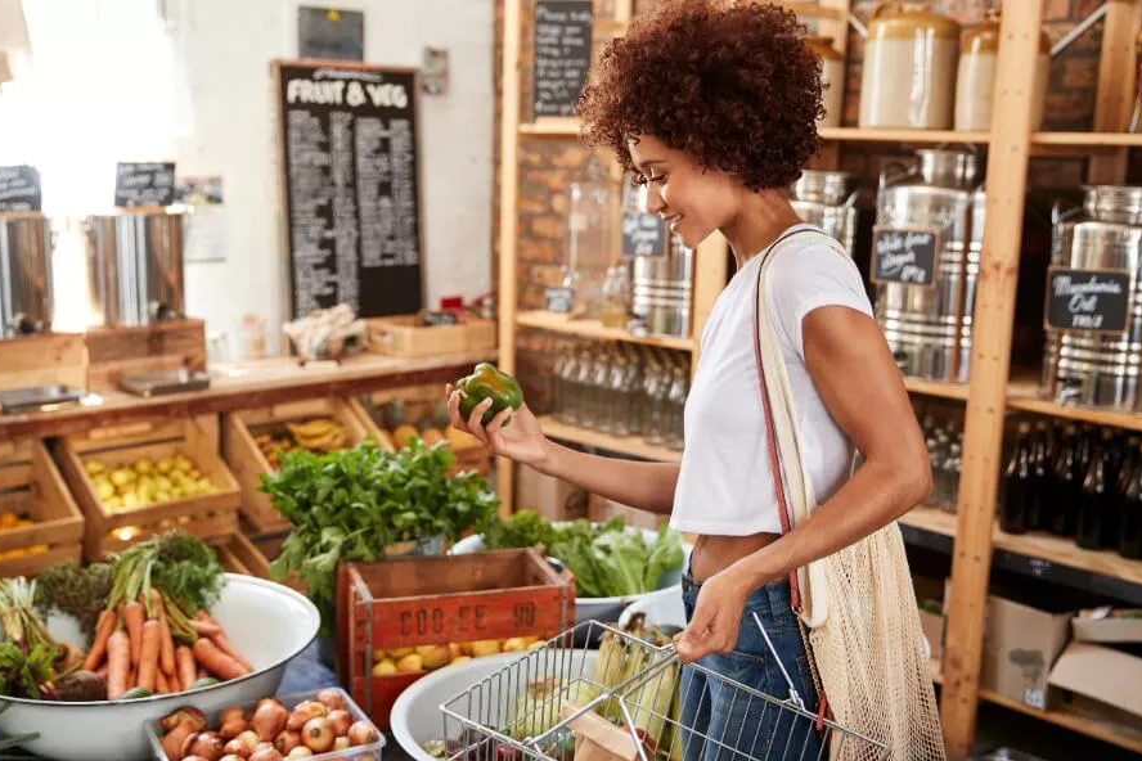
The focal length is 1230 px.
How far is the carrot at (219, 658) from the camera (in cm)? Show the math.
Edge pixels: (195, 641), (243, 676)
Actual size ≈ 10.2 cm
Size in pixels = sqrt((243 - 195)^2 + (676 - 641)^2) = 59 px
Depth = focal length * actual size / size in pixels = 1230 * 10.2 / 59 = 212.6 cm
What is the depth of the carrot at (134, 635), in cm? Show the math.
Edge pixels: (129, 602), (138, 660)
Actual size ≈ 10.2 cm
Size in pixels = sqrt((138 - 129)^2 + (660 - 602)^2) = 59 px
Depth = focal length * actual size / size in pixels = 1230 * 10.2 / 59 = 212.6 cm
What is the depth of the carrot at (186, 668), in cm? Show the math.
Edge pixels: (183, 645), (190, 689)
Actual size ≈ 7.6 cm
Size in pixels = sqrt((190 - 183)^2 + (689 - 645)^2) = 45 px
Depth = focal length * actual size / size in pixels = 1230 * 7.6 / 45 = 207.7 cm
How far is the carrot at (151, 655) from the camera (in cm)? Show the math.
Edge pixels: (155, 619), (145, 690)
Actual size ≈ 12.2 cm
Size in pixels = sqrt((155 - 145)^2 + (690 - 619)^2) = 72 px
Depth = focal length * actual size / size in pixels = 1230 * 12.2 / 72 = 208.4 cm
